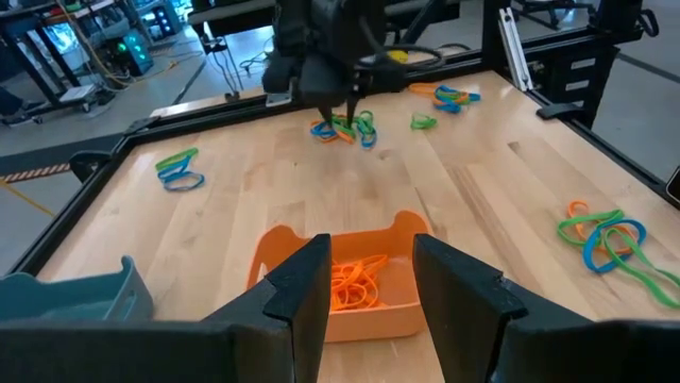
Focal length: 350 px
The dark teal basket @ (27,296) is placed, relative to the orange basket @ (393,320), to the left in this shot.
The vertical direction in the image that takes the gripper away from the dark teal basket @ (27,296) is up.
